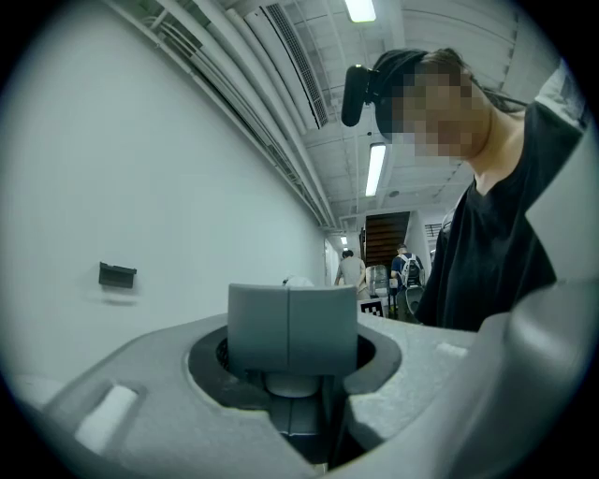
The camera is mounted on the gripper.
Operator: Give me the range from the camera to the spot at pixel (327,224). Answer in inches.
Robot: 145.3 inches.
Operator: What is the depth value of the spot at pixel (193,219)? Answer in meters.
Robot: 0.806 meters.
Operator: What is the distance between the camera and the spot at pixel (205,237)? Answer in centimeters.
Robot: 88.3 centimeters.
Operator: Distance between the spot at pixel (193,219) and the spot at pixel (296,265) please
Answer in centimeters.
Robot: 169.4 centimeters.
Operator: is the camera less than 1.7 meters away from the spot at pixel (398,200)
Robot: Nope.
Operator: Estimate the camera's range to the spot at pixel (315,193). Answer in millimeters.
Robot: 2620 millimeters.
